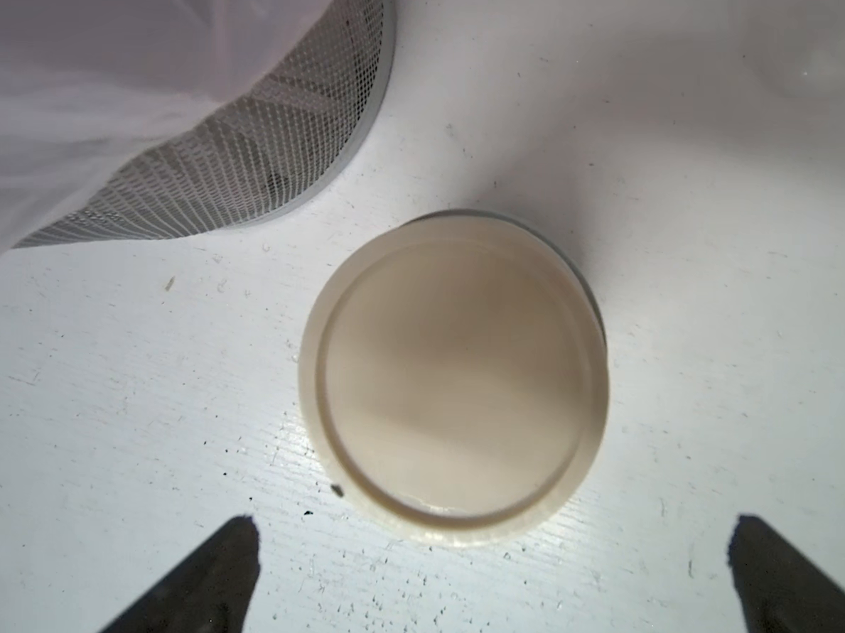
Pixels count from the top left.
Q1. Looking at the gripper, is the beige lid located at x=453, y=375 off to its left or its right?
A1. Left.

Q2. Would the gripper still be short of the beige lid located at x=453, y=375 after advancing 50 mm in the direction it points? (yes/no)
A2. No.

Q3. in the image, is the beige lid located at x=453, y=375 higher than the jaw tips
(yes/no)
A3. Yes.

